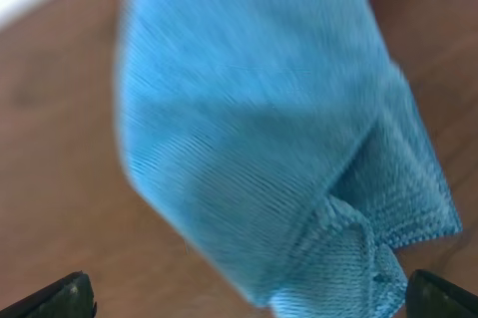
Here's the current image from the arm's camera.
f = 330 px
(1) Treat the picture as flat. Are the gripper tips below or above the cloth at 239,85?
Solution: The gripper tips appear below the cloth at 239,85 in the picture.
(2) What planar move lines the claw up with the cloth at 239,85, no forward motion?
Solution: Just 0 cm to the left and 5 cm up.
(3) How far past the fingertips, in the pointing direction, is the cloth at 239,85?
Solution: I'd say 10 cm.
